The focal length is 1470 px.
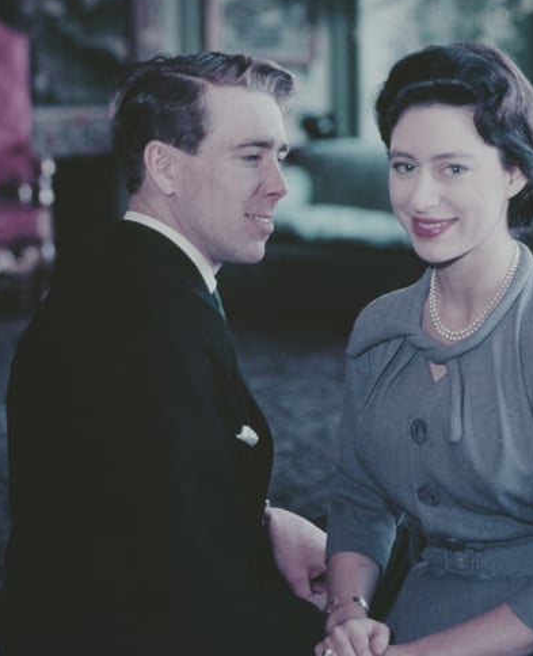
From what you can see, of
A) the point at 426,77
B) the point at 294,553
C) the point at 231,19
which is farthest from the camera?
the point at 231,19

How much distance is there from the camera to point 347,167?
7.47 metres

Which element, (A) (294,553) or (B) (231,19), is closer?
(A) (294,553)

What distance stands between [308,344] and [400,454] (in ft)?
16.8

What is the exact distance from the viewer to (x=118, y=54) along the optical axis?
8.29m

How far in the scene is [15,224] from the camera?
7332mm

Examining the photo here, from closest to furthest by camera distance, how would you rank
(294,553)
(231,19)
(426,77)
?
1. (426,77)
2. (294,553)
3. (231,19)

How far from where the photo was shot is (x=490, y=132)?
1707 millimetres

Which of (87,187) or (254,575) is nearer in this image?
(254,575)

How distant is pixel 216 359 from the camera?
5.85 ft

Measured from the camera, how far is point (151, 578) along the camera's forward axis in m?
1.75

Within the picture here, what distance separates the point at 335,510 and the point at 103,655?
355 mm

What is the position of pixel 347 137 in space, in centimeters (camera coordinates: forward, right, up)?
(841, 47, 109)

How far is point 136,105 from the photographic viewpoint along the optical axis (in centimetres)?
186

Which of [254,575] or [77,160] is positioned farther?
[77,160]

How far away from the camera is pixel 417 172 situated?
1.72 meters

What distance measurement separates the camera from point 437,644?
170 centimetres

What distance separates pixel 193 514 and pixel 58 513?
0.18 m

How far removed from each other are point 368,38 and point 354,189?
4.10 ft

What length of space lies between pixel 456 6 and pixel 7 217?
290cm

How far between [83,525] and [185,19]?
6.88 meters

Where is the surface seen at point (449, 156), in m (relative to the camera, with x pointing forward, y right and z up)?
(1.71, 0.21, 0.20)

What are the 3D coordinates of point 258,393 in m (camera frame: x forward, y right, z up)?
(5.92, -0.03, -0.26)
